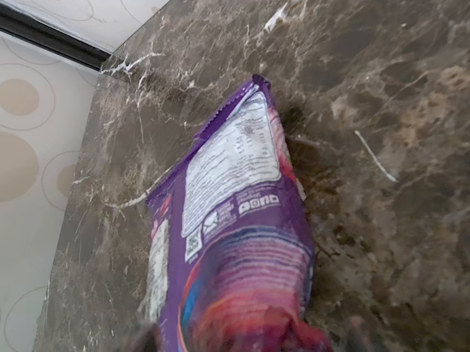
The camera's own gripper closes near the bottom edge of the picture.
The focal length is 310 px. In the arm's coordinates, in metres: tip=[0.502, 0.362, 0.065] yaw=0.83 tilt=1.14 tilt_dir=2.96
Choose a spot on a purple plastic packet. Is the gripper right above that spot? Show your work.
Purple plastic packet: at (230, 252)
Going straight down, the gripper lands at: (249, 336)
Gap right in the picture ≈ -0.011 m
Gap up in the picture ≈ 0.025 m
Picture right, in the arm's axes = (cos(yaw), sin(yaw)) = (cos(0.83), sin(0.83)) = (0.675, 0.738)
Picture up, in the arm's axes = (-sin(yaw), cos(yaw)) = (-0.738, 0.675)
Move = gap right * picture right + gap up * picture up = -0.011 * (0.675, 0.738) + 0.025 * (-0.738, 0.675) = (-0.026, 0.009) m
Target = tip + move = (0.502, 0.362) + (-0.026, 0.009) = (0.476, 0.371) m
Distance to move = sqrt((-0.026)^2 + 0.009^2) = 0.028 m
Lined up (within 0.02 m)? 0.028 >= 0.02, so no
